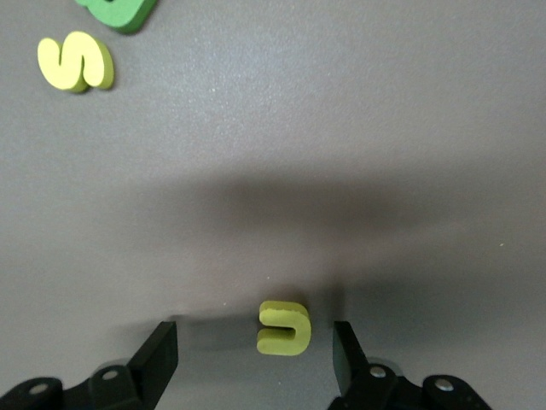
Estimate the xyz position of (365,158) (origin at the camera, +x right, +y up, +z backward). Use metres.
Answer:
(0.038, 0.021, -0.140)

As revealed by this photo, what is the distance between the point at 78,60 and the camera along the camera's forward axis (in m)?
0.125

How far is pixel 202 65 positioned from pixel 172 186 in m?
0.051

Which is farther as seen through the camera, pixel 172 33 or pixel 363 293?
pixel 363 293

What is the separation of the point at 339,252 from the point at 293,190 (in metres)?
0.034

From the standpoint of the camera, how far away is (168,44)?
13.1 cm

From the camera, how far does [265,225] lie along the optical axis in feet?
0.477

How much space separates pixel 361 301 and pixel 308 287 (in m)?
0.026

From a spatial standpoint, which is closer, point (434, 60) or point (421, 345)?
point (434, 60)

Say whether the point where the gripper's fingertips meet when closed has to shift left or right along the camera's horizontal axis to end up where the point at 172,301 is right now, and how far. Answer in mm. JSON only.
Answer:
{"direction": "left", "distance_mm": 37}

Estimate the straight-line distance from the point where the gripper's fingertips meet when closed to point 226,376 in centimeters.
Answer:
2.4

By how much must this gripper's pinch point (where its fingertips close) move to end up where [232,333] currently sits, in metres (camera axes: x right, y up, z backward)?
(-0.010, 0.004, 0.009)

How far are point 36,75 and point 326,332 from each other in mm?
166

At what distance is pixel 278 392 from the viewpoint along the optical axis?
0.531 feet

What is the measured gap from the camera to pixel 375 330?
0.509 ft

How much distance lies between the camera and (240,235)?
0.146 meters

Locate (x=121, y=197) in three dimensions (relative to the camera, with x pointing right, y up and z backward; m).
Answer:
(-0.067, 0.005, -0.142)

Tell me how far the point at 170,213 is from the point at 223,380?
0.085 metres

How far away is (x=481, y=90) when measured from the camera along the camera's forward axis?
0.445 ft

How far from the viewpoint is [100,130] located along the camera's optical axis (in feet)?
0.450

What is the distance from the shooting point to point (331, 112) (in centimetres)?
13.7

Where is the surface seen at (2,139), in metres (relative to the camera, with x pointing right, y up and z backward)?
(-0.115, 0.029, -0.137)

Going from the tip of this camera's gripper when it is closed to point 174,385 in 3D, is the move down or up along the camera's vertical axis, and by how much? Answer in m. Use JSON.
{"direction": "down", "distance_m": 0.024}

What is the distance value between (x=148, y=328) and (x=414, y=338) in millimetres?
126
